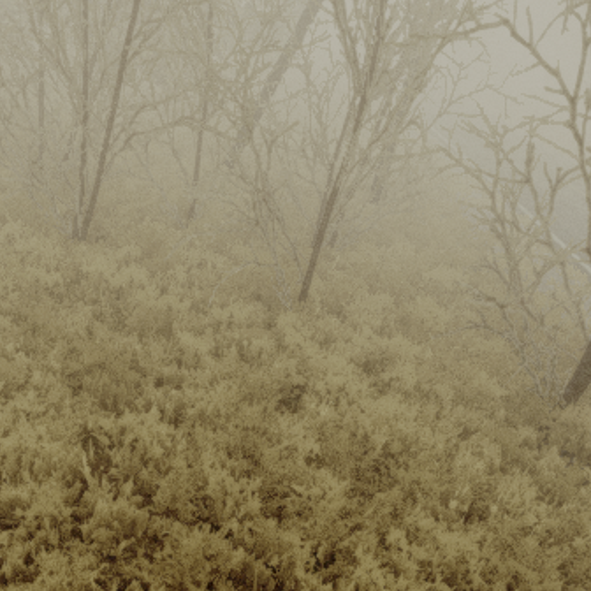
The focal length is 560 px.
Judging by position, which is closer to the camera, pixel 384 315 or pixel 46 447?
pixel 46 447

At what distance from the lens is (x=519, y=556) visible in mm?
5053

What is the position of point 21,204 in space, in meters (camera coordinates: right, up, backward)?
(-4.08, 1.30, -8.39)

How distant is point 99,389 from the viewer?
5.70 meters

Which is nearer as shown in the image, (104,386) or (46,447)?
(46,447)

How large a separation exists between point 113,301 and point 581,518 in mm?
6058

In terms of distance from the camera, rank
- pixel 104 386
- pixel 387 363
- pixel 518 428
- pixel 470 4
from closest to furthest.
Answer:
pixel 470 4 < pixel 104 386 < pixel 518 428 < pixel 387 363

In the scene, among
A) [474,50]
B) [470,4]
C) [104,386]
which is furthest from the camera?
[474,50]

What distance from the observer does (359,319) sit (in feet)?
27.9

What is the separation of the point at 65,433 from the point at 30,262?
11.1 feet

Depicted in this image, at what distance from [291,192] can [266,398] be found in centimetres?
458

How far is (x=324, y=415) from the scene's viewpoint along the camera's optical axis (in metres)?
5.81

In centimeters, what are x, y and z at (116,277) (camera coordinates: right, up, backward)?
(-244, 22, -762)

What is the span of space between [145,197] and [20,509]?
705 cm

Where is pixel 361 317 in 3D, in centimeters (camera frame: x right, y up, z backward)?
(97, -38, -854)

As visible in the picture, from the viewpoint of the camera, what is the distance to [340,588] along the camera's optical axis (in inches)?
173

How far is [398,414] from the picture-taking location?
247 inches

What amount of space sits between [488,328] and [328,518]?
9.16ft

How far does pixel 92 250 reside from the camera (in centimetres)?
816

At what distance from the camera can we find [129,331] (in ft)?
22.9

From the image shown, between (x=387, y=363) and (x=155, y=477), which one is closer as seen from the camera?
(x=155, y=477)

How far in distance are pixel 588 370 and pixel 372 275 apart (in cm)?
405
